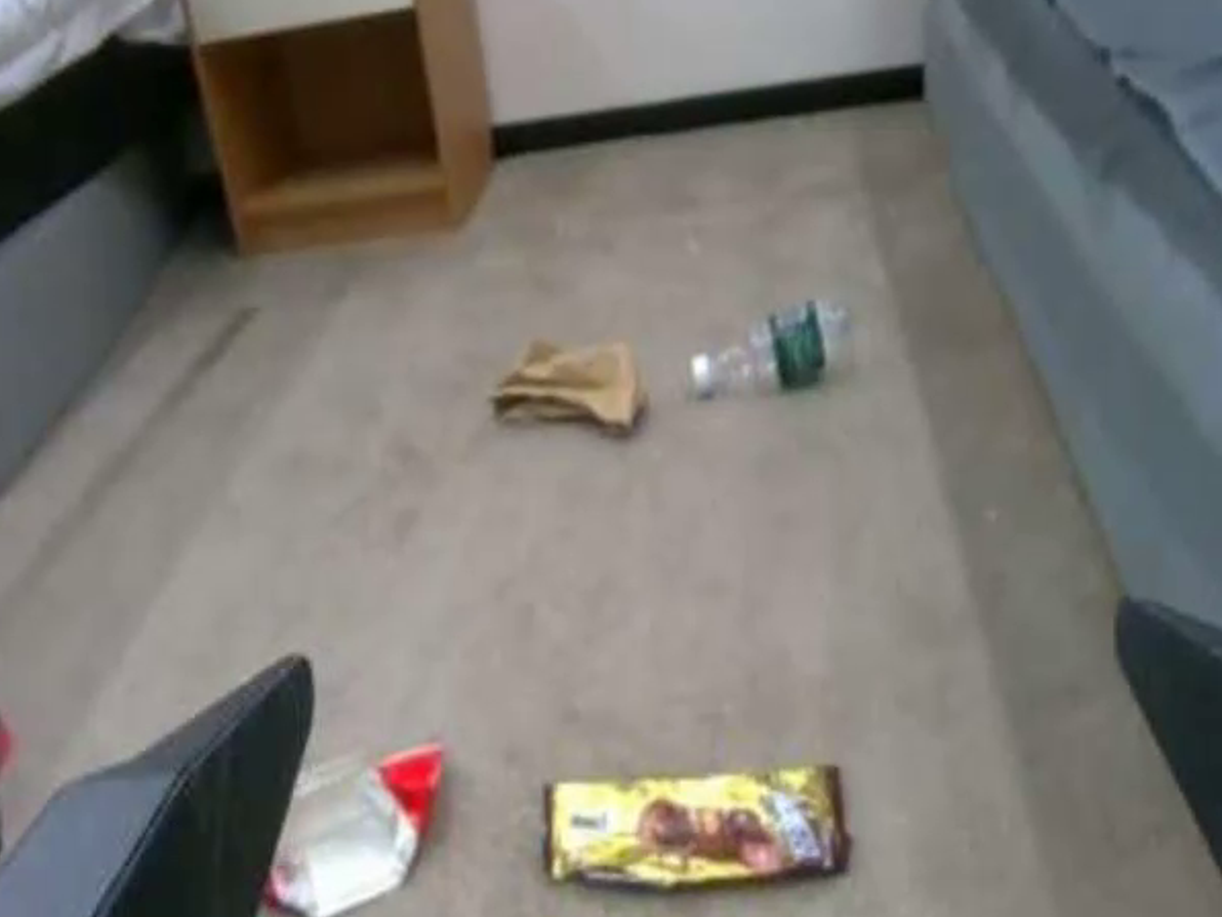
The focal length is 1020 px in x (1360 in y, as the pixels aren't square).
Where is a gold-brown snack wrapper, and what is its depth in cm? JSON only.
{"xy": [716, 827], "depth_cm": 68.5}
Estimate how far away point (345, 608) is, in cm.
95.8
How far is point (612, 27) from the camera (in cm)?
187.8
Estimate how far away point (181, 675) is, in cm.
91.9
